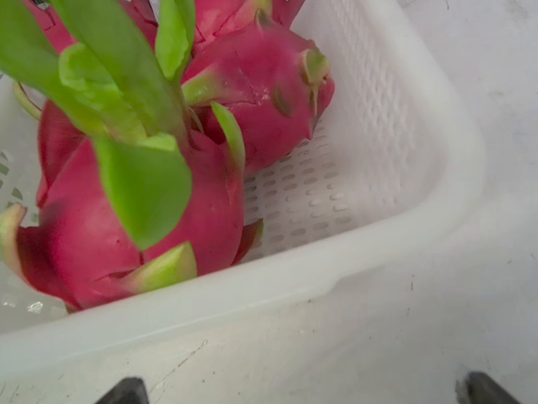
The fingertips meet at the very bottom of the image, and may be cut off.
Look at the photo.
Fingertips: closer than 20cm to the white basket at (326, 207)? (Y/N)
Y

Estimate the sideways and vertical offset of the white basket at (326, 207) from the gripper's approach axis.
right by 1.8cm / down by 2.3cm

